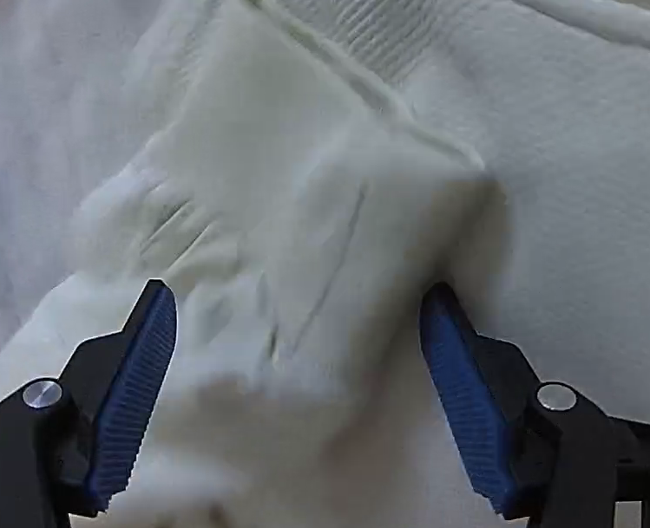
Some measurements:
Input: Work out how far the ribbed cuff at (293, 202) is from the camera's viewpoint.
(A) 0.089 meters (B) 0.056 meters (C) 0.035 meters (D) 0.143 meters
Output: (D) 0.143 meters
Input: Find the distance between the spot at pixel (220, 114) and the camera.
(A) 0.158 meters (B) 0.105 meters (C) 0.070 meters
Output: (A) 0.158 meters
Input: Estimate the camera's range to the spot at pixel (385, 492).
(A) 0.086 meters (B) 0.159 meters
Output: (B) 0.159 meters
